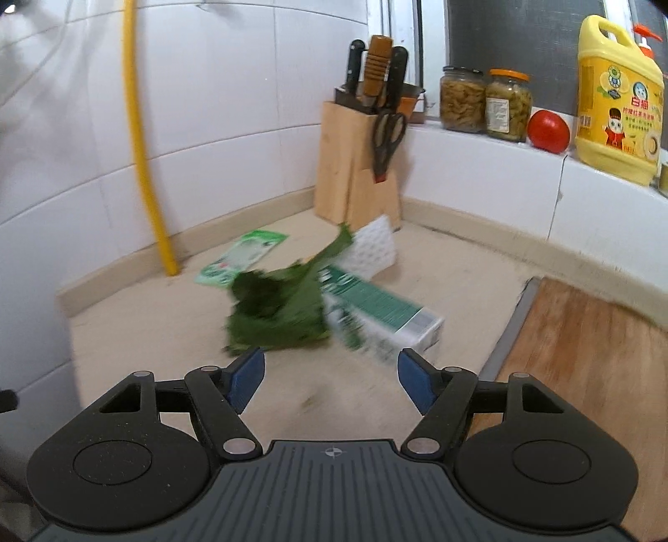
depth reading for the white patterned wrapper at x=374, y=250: 34.3 cm
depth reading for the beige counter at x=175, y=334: 31.3 cm
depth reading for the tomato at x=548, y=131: 33.7 cm
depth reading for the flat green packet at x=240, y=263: 44.1 cm
